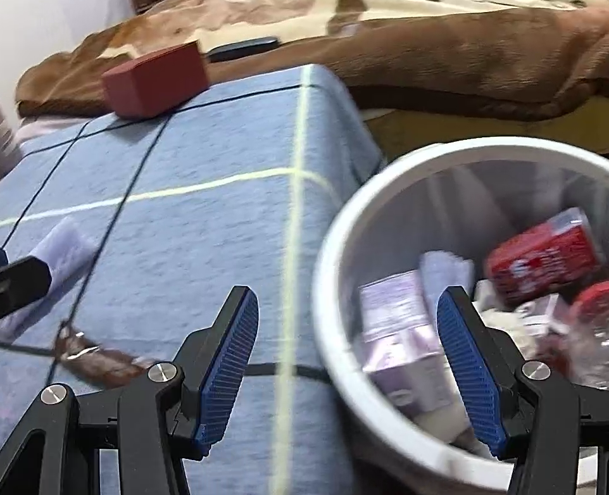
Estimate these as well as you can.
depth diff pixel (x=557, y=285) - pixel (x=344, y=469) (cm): 6.2
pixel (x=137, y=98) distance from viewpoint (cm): 38.6
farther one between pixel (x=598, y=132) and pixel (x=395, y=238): pixel (x=598, y=132)
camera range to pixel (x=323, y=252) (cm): 22.5
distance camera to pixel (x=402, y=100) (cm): 56.5
